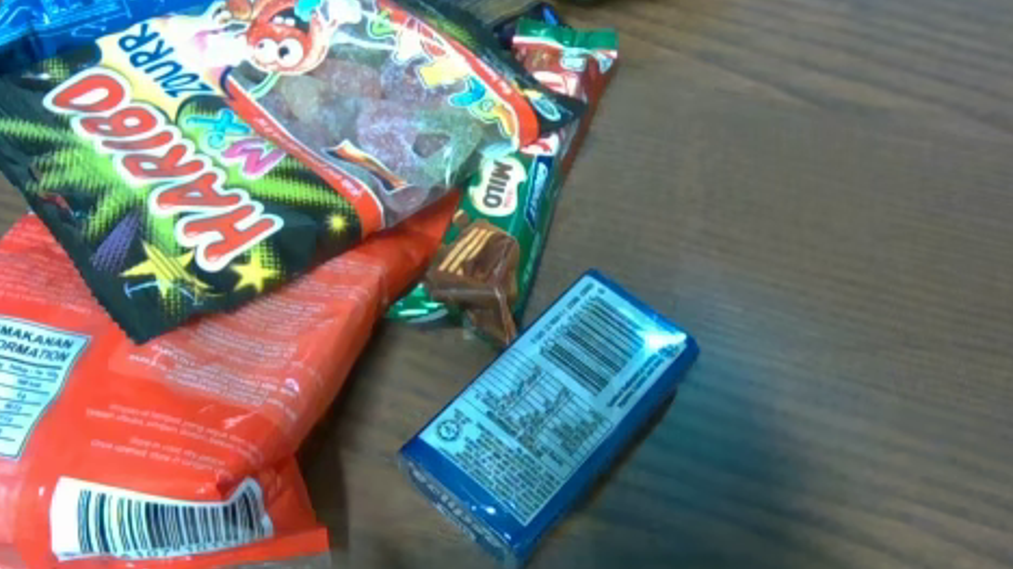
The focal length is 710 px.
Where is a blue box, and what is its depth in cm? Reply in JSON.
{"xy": [550, 412], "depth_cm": 17.5}
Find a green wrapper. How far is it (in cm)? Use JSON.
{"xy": [494, 228], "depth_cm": 20.5}
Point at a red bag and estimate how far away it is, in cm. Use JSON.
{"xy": [104, 422], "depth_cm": 14.5}
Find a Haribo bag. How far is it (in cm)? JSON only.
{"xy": [191, 150], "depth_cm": 19.7}
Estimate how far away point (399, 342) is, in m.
0.209
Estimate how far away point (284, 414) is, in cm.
15.7
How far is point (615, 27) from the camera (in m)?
0.283
